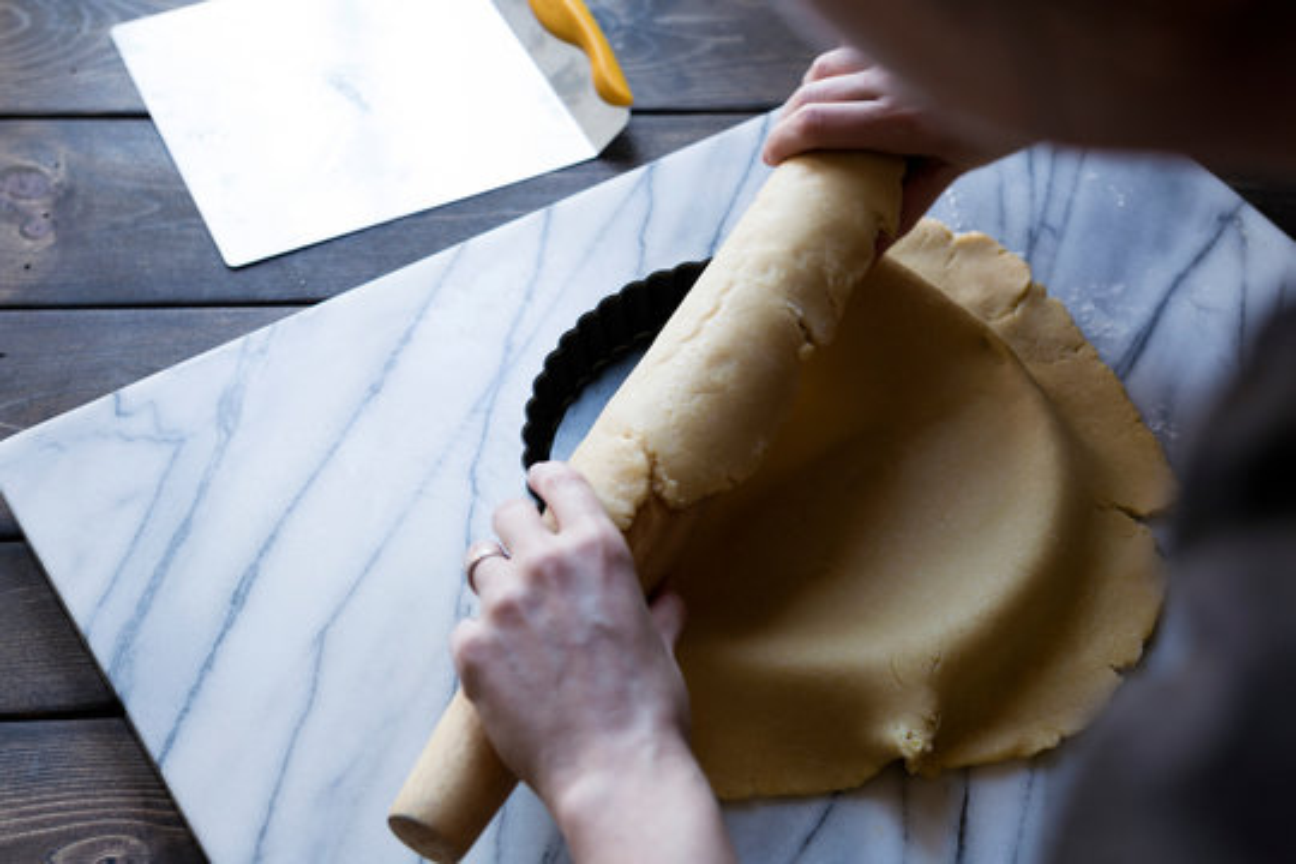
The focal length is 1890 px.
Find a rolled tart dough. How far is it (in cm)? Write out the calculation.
Position in the image: (879, 495)
Edges: (774, 174), (966, 764)
Apparent size = √((966 − 774)² + (764 − 174)²) = 620 px
Real size ≈ 27.0 cm
Depth = focal length × real size ÷ apparent size = 1890 × 27.0 ÷ 620 = 82.3 cm
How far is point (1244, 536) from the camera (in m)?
0.49
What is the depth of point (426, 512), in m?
0.88
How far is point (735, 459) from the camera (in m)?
0.78
